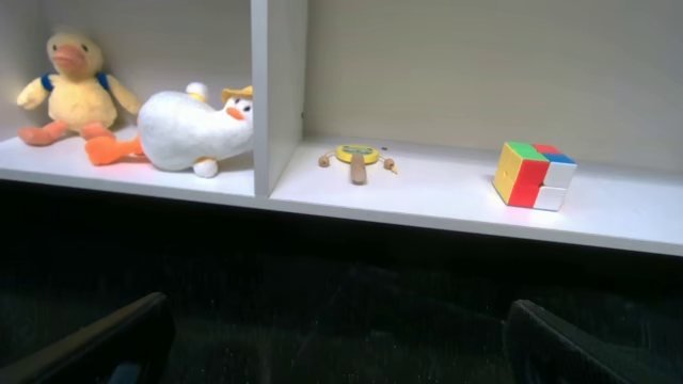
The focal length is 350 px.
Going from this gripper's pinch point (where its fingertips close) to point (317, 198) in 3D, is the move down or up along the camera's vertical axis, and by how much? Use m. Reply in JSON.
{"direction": "up", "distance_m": 0.027}

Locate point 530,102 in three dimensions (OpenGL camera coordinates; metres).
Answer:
(0.245, 0.119, -0.445)

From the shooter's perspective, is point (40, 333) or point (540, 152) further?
point (540, 152)

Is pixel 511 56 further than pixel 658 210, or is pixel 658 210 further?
pixel 511 56

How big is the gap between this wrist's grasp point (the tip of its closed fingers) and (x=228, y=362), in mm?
210

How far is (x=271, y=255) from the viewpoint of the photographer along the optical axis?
0.383 m

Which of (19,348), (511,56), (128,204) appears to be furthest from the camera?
(128,204)

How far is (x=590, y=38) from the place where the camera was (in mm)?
404

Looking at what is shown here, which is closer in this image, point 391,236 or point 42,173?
point 42,173

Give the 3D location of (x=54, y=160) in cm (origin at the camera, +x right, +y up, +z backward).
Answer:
(-28.6, 3.5, -34.9)

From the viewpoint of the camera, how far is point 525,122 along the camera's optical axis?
45.8 cm

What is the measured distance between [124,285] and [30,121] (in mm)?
249

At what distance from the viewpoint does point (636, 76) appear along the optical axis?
1.371 feet

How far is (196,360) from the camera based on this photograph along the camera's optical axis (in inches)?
10.45

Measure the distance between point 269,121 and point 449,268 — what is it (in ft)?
0.814

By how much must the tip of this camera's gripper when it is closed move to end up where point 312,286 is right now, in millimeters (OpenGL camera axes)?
(-28, -59, -246)

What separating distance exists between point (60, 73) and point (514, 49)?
0.524m

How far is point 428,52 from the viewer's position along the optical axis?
42.8 centimetres

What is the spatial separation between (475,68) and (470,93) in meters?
0.030

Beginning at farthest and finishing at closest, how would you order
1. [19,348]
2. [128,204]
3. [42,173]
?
[128,204], [42,173], [19,348]

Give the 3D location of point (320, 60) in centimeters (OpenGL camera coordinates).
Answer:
(-2.4, 17.2, -44.4)

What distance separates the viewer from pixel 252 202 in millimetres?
316

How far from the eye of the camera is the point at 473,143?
480 millimetres

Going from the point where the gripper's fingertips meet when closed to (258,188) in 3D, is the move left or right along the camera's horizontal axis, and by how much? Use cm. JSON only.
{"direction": "left", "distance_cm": 7.2}

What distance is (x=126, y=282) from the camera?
33.2cm

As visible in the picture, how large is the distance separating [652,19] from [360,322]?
1.511 ft

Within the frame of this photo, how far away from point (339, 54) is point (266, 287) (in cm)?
29.3
